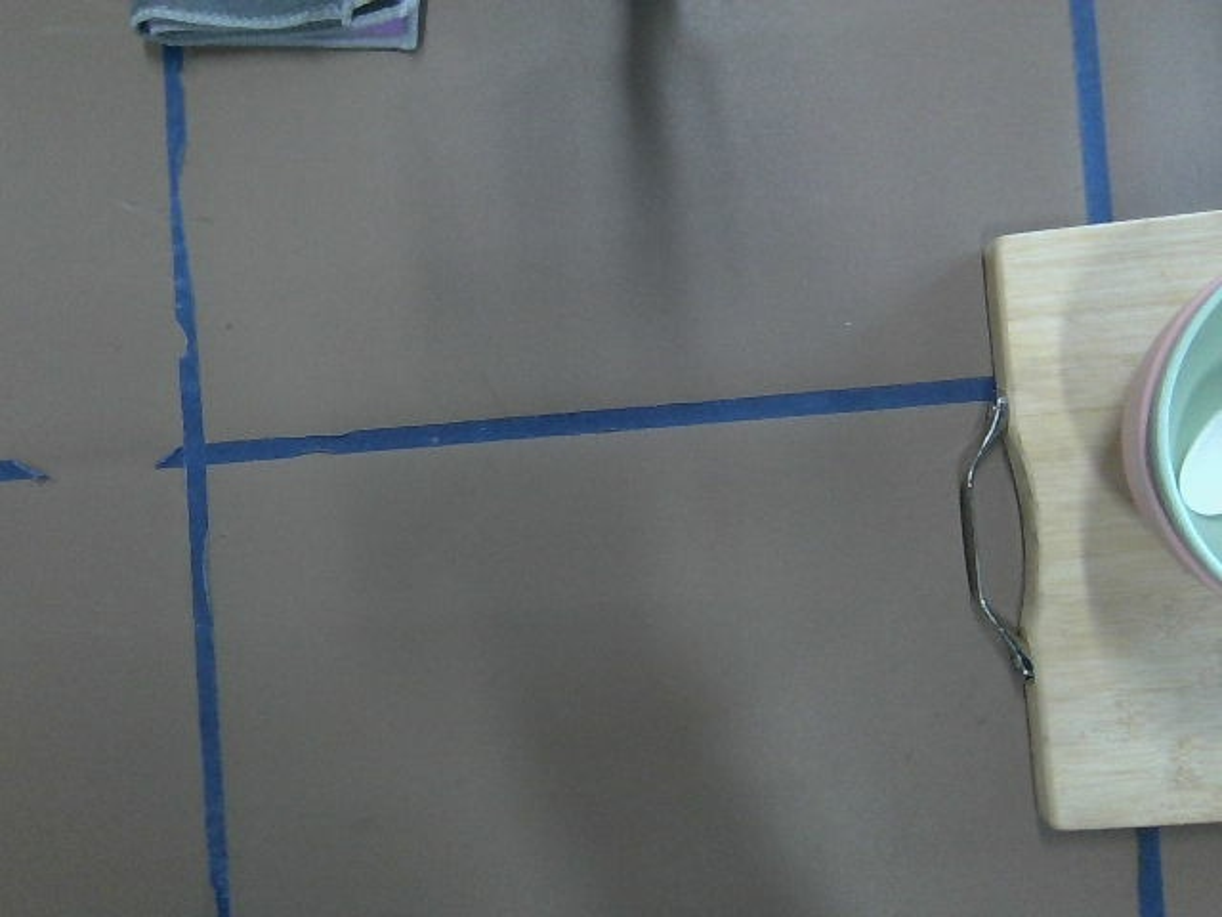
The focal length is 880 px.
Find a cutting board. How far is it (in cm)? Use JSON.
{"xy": [1121, 629], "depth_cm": 34.9}
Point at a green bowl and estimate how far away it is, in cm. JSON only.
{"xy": [1173, 400], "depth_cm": 30.6}
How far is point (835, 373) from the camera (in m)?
0.38
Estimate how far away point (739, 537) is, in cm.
38.0
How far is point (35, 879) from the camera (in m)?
0.41
